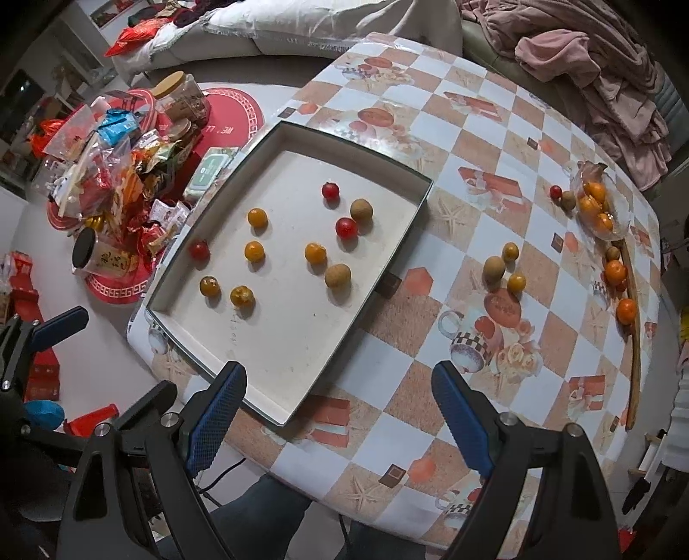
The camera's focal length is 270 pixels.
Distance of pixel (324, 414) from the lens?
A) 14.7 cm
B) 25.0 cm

B

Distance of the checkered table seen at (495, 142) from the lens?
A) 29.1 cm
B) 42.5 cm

A

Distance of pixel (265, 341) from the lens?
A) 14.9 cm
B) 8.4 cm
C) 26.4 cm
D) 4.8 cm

C

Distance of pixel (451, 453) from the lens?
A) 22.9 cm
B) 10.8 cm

A

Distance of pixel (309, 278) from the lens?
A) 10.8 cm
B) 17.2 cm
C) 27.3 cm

C

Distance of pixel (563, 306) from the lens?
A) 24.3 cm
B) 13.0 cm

A

